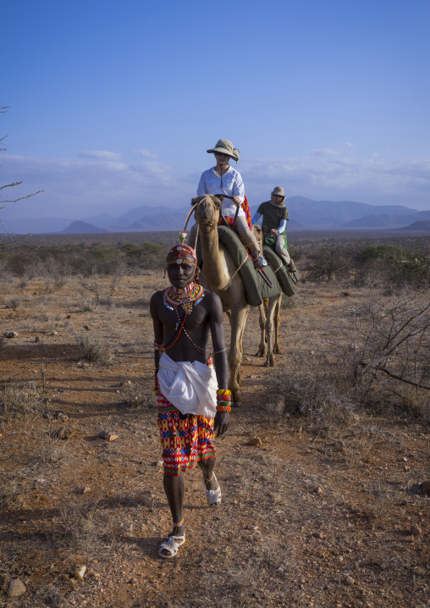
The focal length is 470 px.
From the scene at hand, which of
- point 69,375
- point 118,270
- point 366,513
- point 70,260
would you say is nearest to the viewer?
point 366,513

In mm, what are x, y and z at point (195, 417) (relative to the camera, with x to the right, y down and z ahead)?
(-138, 788, 3223)

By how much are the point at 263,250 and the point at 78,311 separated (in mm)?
6850

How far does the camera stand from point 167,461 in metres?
3.13

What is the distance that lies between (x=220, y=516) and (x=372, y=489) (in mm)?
1334

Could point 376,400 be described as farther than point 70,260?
No

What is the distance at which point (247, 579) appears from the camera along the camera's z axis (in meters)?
2.82

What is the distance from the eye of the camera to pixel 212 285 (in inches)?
218

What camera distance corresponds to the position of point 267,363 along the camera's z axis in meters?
7.87

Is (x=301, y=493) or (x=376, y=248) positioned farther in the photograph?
(x=376, y=248)

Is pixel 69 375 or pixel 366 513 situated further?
pixel 69 375

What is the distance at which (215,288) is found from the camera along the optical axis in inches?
219

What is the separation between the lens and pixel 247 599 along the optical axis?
8.91ft

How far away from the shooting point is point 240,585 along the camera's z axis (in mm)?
2838

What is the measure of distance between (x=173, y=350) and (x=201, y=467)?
95 cm

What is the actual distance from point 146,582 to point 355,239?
80.7 meters

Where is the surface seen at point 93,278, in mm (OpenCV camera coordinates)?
(-6062, -1288, 23250)

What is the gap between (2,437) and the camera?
4.91 m

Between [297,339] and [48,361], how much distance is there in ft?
16.0

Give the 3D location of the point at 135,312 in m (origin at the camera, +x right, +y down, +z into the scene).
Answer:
(-2.21, 0.25, 12.86)

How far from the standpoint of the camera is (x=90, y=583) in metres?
2.90

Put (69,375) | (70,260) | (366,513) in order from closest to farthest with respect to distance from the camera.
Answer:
(366,513) → (69,375) → (70,260)

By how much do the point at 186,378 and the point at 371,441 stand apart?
2.70 metres
